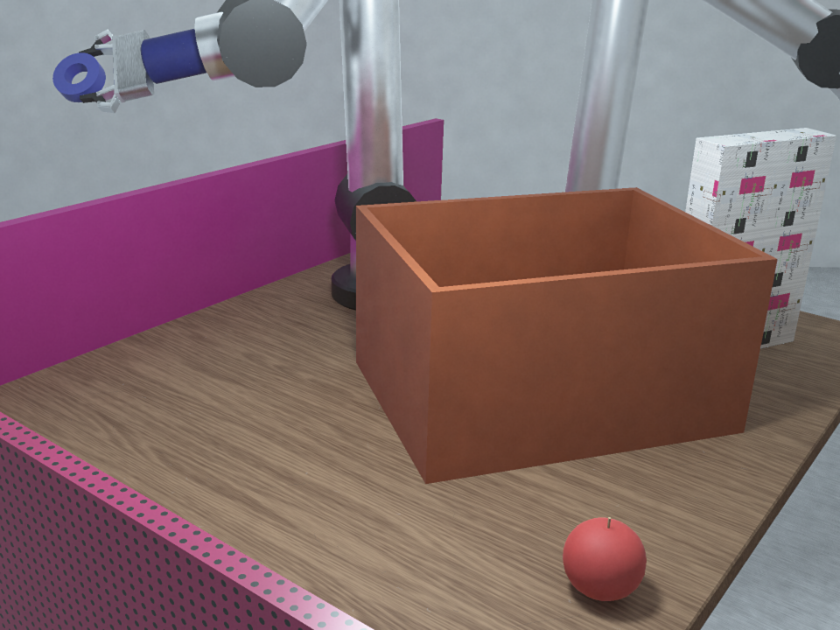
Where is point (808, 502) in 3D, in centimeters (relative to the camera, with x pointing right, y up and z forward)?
(98.0, -47.3, 228.3)

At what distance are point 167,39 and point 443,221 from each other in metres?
0.426

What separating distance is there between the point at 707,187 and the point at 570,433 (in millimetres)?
394

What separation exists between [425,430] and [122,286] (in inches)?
21.31

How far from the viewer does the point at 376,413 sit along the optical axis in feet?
3.609

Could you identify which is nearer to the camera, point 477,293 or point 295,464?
point 477,293

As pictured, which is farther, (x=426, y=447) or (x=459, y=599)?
(x=426, y=447)

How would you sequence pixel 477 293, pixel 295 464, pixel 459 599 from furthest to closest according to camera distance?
pixel 295 464
pixel 477 293
pixel 459 599

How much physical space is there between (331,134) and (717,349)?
9.154 feet

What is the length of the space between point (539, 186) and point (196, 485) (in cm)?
295.3

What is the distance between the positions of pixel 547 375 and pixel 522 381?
2.8cm

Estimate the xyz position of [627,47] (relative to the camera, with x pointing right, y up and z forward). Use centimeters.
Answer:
(29.6, 38.0, 128.9)

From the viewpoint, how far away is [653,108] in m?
3.613

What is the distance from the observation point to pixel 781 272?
1.259 m

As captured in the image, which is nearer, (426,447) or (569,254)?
(426,447)

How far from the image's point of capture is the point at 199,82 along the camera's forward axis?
3516mm

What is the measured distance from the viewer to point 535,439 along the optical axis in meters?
0.987

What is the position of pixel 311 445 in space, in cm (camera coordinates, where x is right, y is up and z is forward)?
(-12.4, -14.8, 102.8)

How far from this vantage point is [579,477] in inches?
38.73

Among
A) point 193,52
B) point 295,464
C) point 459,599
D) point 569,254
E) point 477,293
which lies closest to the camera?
point 459,599

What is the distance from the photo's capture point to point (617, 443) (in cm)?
102.5

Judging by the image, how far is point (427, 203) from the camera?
115.6 cm

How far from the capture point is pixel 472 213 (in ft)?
3.870
